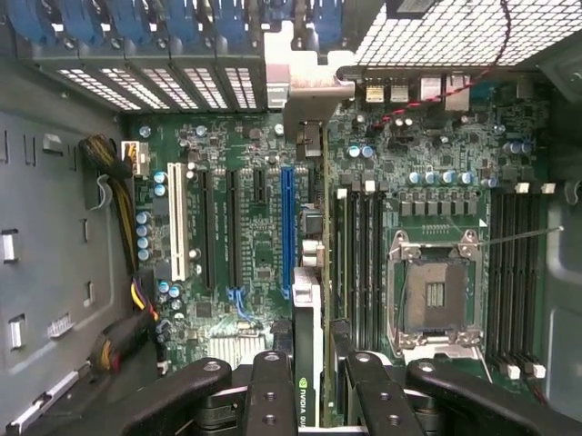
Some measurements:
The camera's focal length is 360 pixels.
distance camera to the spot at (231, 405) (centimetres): 9.5
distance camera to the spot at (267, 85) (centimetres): 20.5
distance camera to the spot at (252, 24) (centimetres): 15.7
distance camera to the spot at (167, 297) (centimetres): 27.1
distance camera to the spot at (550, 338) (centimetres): 28.4
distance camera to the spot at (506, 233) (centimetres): 27.9
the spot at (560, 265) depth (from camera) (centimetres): 27.5
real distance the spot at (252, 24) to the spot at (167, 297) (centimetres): 19.9
